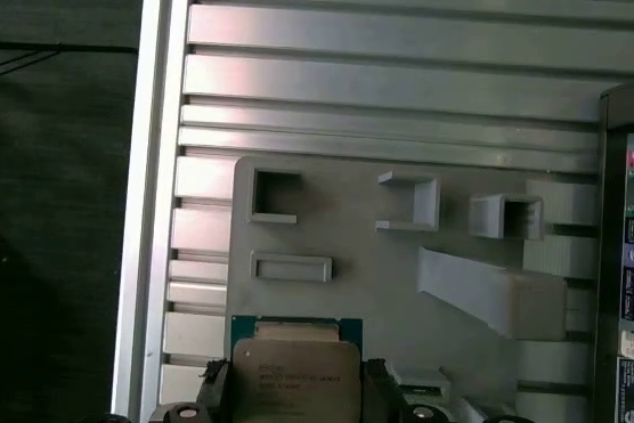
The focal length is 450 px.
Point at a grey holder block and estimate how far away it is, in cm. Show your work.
Pixel: (498, 216)
Endpoints: (470, 215), (542, 217)
Span in the image = √((542 − 470)² + (217 − 215)²) = 72 px
True span ≈ 4.7 cm
Distance = focal length × true span ÷ span in the image = 450 × 4.7 ÷ 72 = 29.4 cm
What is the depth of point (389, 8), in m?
0.349
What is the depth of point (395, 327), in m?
0.334
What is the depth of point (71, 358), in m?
1.169
